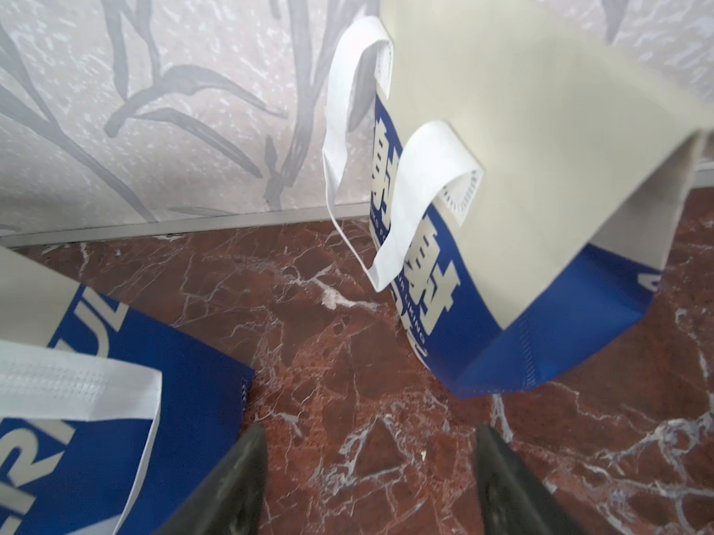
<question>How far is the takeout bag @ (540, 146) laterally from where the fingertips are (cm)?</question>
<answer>Right 4.5 centimeters.</answer>
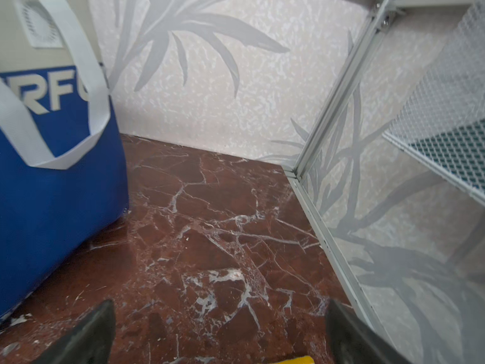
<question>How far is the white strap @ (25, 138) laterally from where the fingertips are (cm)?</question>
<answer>Left 14.9 centimeters.</answer>
